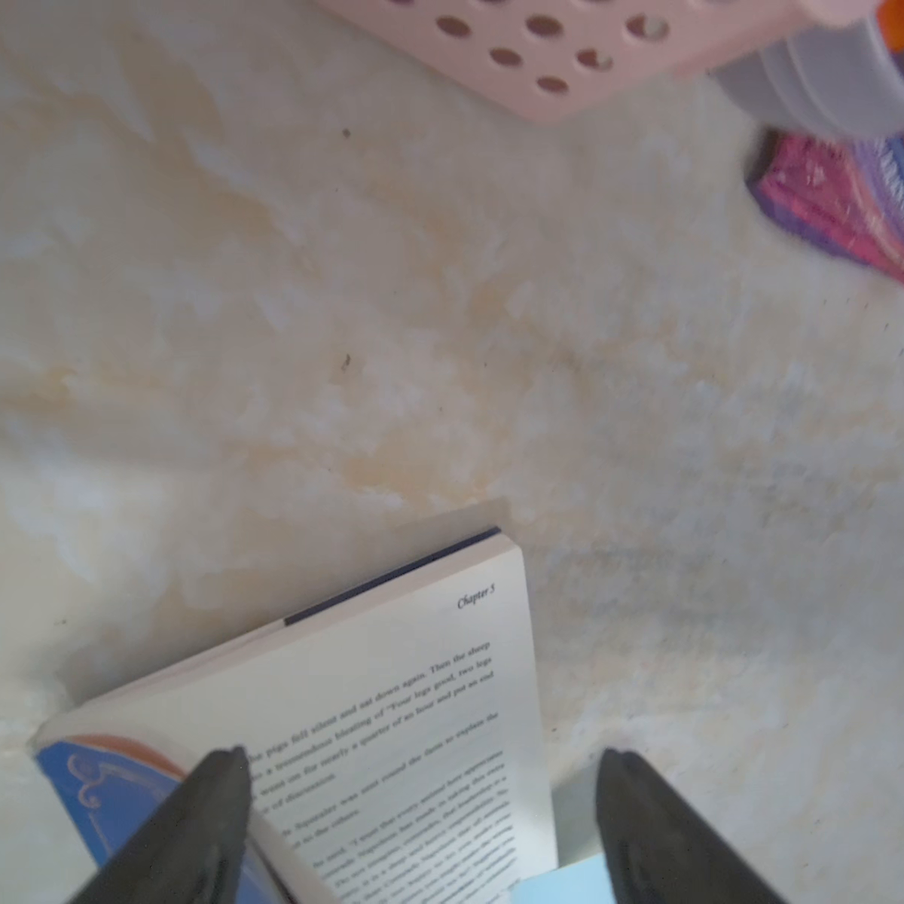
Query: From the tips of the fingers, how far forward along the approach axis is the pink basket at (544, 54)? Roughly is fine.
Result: Close to 3 inches.
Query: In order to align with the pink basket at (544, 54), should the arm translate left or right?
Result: Right, no doubt.
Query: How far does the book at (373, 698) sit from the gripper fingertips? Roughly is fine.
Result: Looks like 3 inches.
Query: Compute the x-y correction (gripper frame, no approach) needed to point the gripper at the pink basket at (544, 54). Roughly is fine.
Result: You'd move 1 inch right and 4 inches up.
